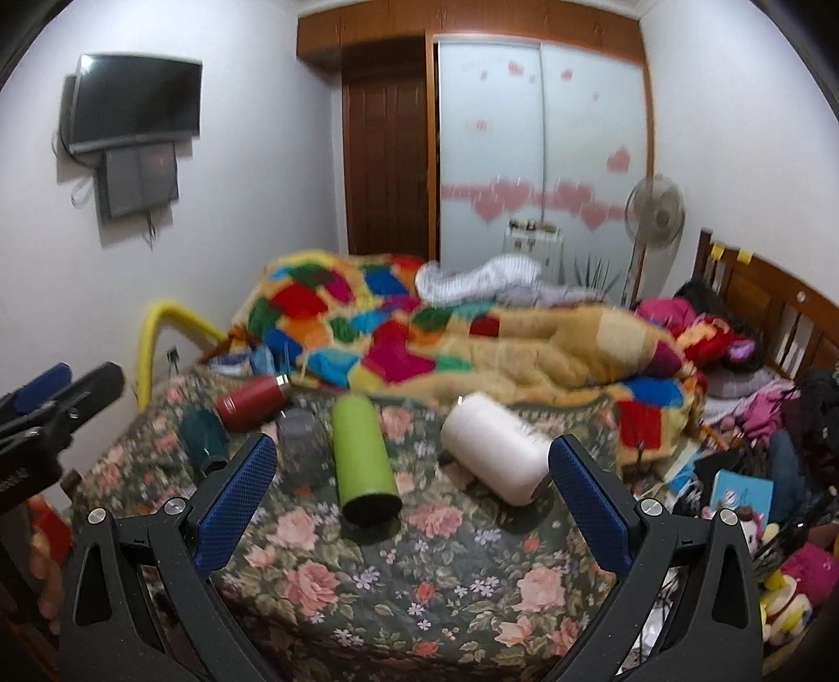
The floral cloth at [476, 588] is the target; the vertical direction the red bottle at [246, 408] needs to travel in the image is down.
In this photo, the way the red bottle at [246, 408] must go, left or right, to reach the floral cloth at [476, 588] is right.
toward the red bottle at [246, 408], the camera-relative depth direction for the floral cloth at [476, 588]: farther
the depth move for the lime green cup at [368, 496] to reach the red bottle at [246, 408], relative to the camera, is farther
